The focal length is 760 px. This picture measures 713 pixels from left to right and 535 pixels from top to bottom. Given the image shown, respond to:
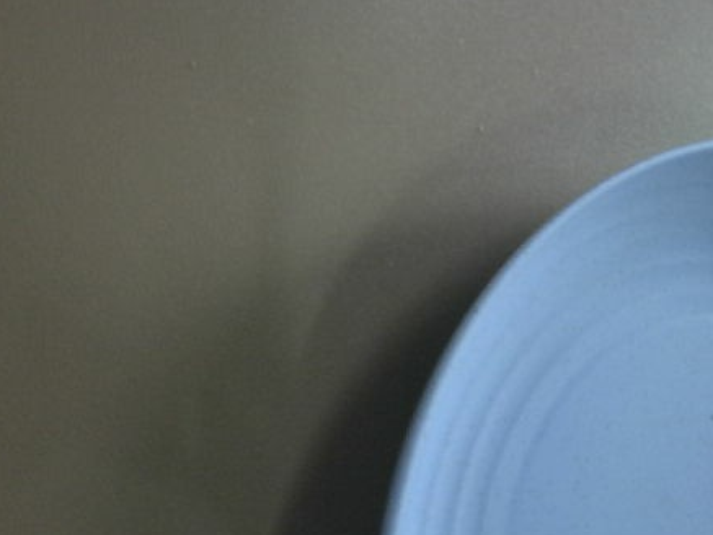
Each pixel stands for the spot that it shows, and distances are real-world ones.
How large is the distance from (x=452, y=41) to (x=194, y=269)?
0.09m

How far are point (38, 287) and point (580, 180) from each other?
0.14m

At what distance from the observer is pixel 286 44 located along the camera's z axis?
0.18 metres

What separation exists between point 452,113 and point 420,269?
0.138ft

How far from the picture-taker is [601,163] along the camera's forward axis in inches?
8.35

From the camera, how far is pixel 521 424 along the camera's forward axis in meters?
0.19

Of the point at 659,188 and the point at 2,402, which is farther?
the point at 659,188

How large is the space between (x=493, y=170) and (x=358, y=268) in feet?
0.15

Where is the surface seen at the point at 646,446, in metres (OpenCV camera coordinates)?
(0.078, 0.048, 0.206)

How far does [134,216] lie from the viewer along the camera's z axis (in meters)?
0.17

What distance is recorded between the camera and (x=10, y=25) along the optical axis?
0.16 m

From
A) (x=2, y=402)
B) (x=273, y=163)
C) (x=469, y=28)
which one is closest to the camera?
(x=2, y=402)

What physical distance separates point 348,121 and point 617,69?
0.280 ft

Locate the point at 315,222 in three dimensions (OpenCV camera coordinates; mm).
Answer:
(-10, -11, 181)

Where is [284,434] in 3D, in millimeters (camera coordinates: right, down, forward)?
(-16, 38, 175)

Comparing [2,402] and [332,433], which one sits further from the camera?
[332,433]

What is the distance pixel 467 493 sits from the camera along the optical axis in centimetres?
18.0

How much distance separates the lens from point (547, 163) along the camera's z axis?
0.21 meters

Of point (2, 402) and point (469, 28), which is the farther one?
point (469, 28)

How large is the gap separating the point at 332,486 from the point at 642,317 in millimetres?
96

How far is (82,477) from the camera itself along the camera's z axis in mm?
159

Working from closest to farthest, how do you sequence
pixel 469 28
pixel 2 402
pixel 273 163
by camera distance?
1. pixel 2 402
2. pixel 273 163
3. pixel 469 28

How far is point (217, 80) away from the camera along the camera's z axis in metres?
0.17
